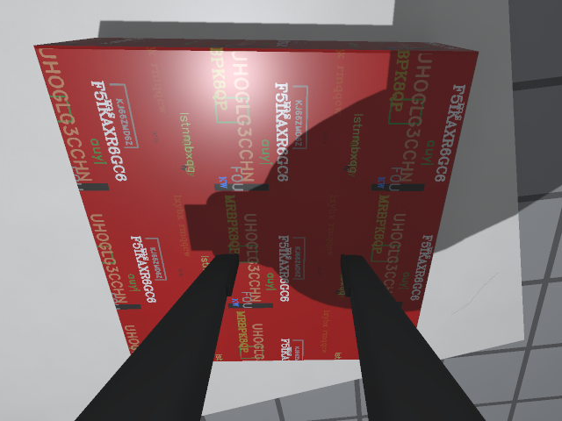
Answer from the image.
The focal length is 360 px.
Query: In terms of distance from the camera, does the spot at (499, 144) exceed the spot at (147, 80)? True or false?
Result: True.
Query: Quick check: how far is the spot at (467, 140) from the box seen at (261, 174)? Answer in inches.
Result: 4.0 in.
Query: How far is the spot at (85, 37) from where the picture was taken? Answer in inches.
Result: 5.8 in.
Query: Relative to the spot at (409, 93), how far back does the spot at (537, 416) sit? Answer in inches.
Result: 5.9 in.
Query: Check whether the spot at (467, 140) lies at a greater depth than the box seen at (261, 174). True or false?
Result: True.
Query: What is the true 3D distance from the spot at (537, 416) to the spot at (363, 391)? Answer in inches.
Result: 5.5 in.
